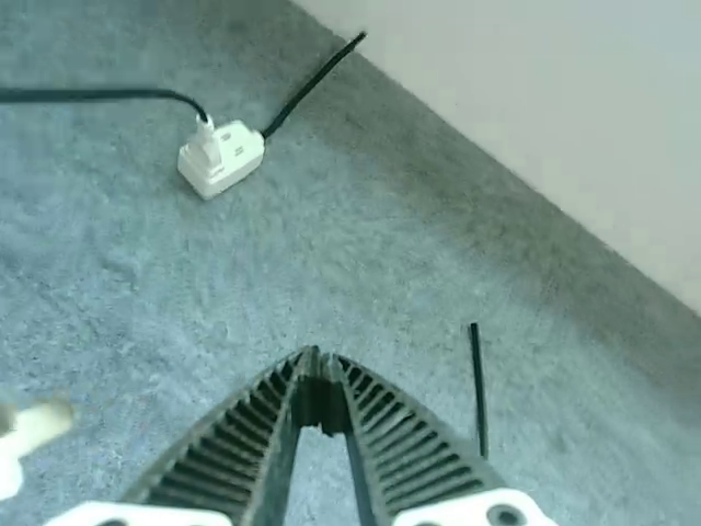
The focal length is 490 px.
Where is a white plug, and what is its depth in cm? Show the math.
Position in the image: (222, 153)
Edges: (185, 178), (244, 126)
Span in pixels = sqrt((244 - 185)**2 + (178 - 126)**2) = 79 px
True span ~ 4.9 cm
Distance from the camera = focal length * true span / span in pixels = 490 * 4.9 / 79 = 30.4 cm
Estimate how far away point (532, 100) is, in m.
0.390
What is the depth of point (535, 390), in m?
0.356
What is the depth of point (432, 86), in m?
0.419
